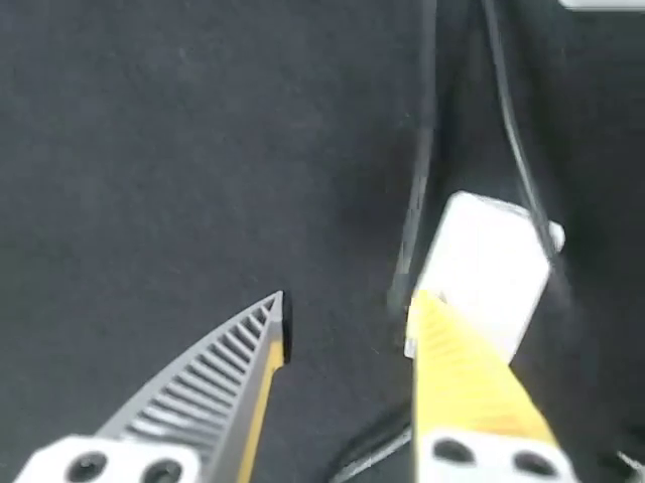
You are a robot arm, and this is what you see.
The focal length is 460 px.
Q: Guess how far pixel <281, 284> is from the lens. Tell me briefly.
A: Depth: 15.6 cm.
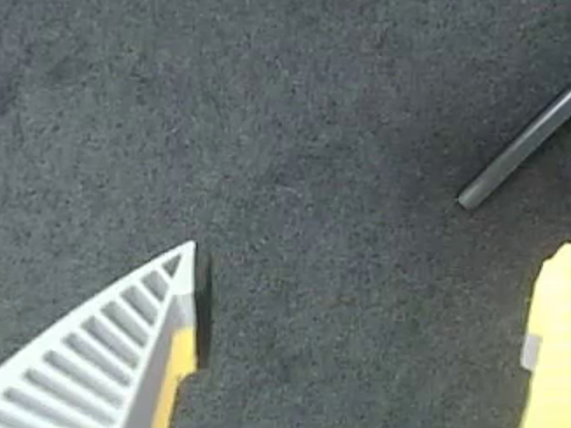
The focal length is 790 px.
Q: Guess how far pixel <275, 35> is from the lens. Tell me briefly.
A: Depth: 17.8 cm.
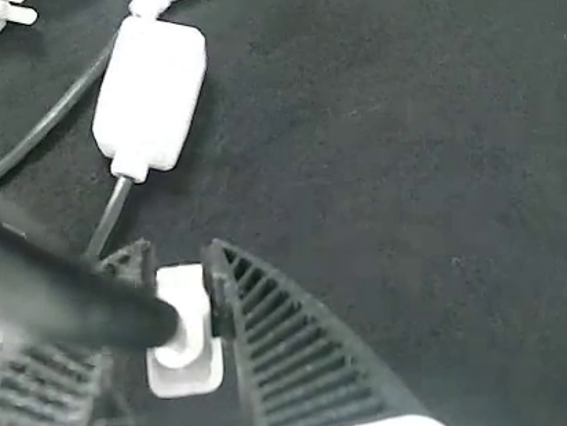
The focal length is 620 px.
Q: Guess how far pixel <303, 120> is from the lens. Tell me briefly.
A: Depth: 22.9 cm.
